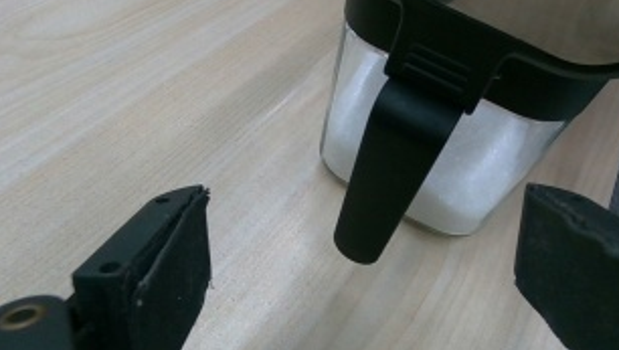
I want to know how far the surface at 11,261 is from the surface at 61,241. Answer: 0.6 inches
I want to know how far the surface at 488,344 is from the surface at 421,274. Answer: 1.2 inches
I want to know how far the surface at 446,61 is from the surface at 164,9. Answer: 7.3 inches
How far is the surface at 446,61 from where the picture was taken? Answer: 3.6 inches
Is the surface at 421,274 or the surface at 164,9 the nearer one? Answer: the surface at 421,274
